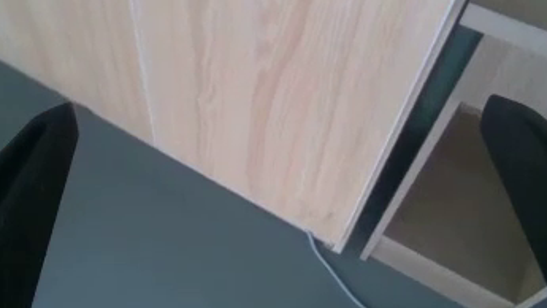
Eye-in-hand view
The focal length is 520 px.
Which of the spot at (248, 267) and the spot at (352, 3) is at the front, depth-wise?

The spot at (352, 3).

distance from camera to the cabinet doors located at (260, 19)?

69.4 cm.

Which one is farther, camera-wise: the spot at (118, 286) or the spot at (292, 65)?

The spot at (118, 286).

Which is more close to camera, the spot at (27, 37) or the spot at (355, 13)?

The spot at (355, 13).

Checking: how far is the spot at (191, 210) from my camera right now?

116.0 cm.

